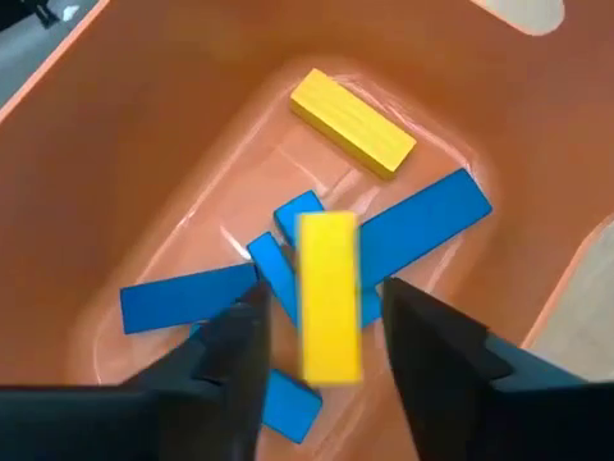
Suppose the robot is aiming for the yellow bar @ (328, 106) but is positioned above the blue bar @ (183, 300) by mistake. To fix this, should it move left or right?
Right
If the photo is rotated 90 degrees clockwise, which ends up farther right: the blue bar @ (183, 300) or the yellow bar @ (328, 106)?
The yellow bar
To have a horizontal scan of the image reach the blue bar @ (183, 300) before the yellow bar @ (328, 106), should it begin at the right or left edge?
Left
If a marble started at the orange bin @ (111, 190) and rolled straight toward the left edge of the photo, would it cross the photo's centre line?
No
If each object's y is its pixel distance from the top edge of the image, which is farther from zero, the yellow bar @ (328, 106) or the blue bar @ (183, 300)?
The blue bar
